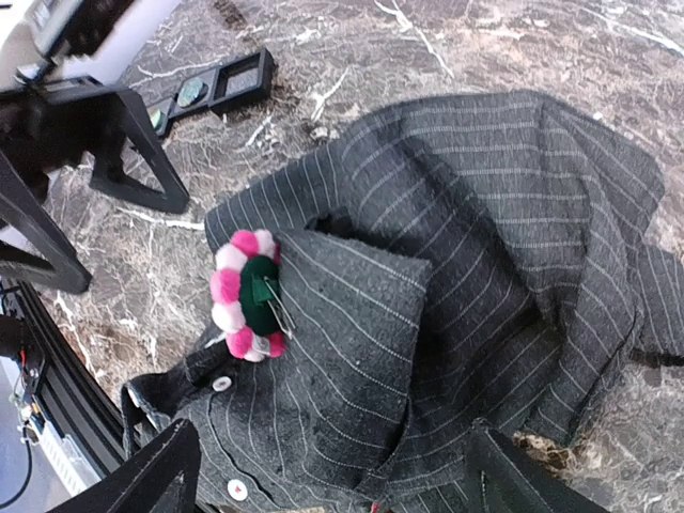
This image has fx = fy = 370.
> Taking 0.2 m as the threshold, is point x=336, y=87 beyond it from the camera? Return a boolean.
true
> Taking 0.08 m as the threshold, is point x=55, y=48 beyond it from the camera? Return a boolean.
true
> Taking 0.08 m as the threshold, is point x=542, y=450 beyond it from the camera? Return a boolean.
true
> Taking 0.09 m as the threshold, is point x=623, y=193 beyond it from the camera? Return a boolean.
true
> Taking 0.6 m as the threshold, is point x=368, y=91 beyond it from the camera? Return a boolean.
false
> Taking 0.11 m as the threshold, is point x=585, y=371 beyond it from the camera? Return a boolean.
true
